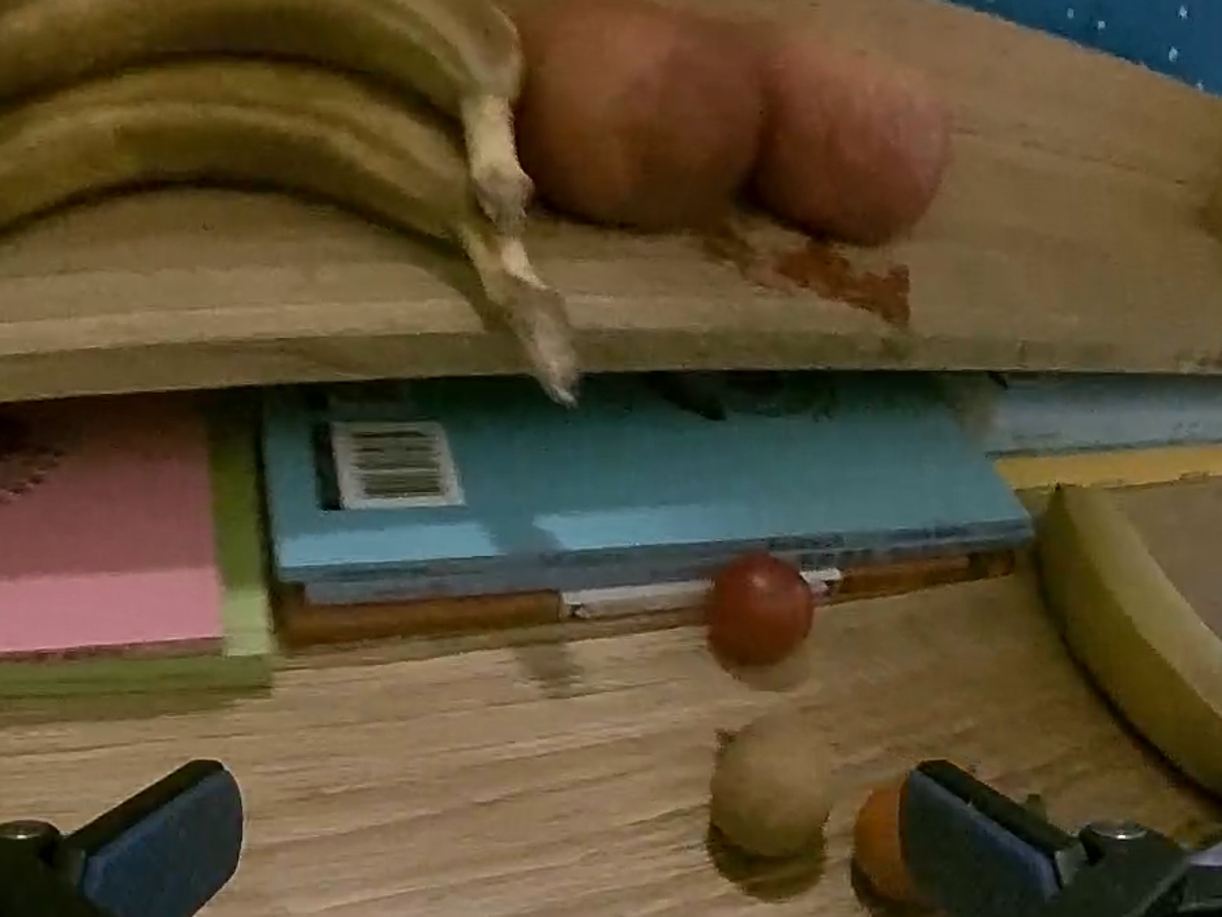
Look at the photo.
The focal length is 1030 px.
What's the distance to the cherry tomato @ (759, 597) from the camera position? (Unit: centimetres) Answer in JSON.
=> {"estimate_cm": 23.6}
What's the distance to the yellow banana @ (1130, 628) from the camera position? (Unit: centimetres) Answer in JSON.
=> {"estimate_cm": 24.2}
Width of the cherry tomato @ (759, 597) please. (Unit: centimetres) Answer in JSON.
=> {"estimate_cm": 2.6}
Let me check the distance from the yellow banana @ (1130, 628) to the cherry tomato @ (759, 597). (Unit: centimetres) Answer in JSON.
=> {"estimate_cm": 10.5}
